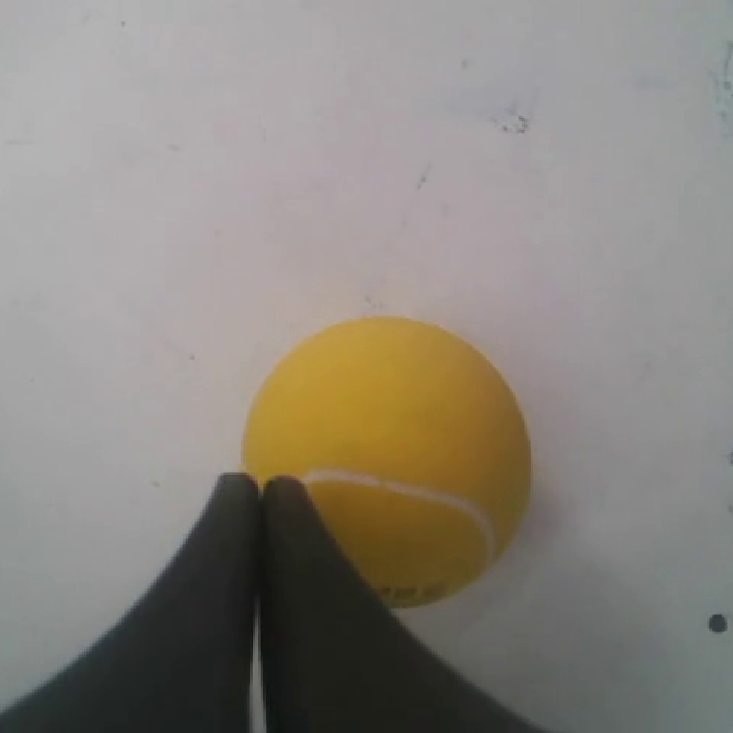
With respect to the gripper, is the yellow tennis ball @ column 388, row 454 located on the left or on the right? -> Right.
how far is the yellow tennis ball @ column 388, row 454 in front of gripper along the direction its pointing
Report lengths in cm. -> 0.9 centimetres.
